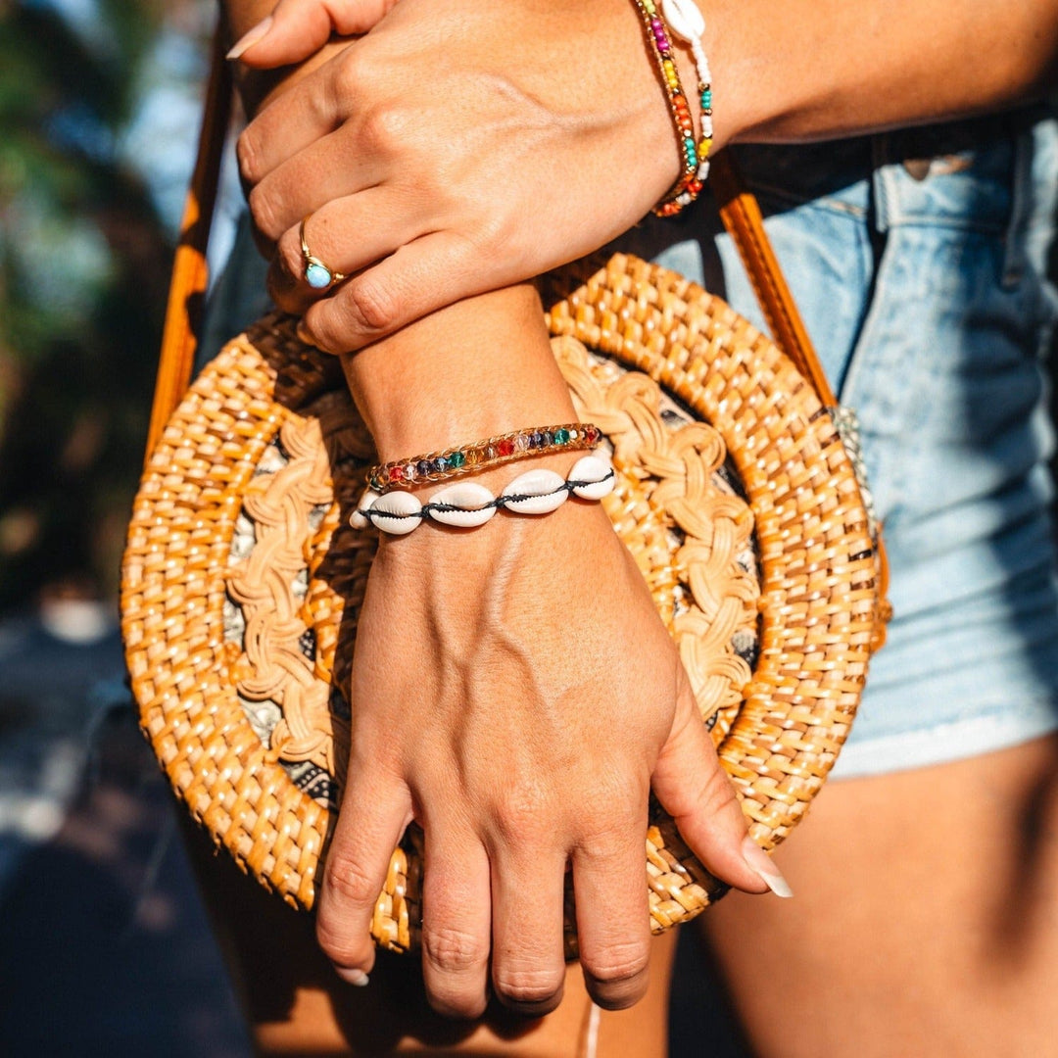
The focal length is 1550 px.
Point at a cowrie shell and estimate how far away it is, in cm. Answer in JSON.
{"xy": [466, 504], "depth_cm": 36.9}
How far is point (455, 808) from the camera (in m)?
0.37
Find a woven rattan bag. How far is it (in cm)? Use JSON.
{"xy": [674, 501], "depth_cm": 43.7}
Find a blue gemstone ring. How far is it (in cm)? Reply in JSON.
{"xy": [317, 265], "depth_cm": 38.6}
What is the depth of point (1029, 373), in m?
0.53
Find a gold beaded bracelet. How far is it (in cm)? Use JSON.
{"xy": [481, 454], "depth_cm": 37.3}
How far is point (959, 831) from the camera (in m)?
0.52
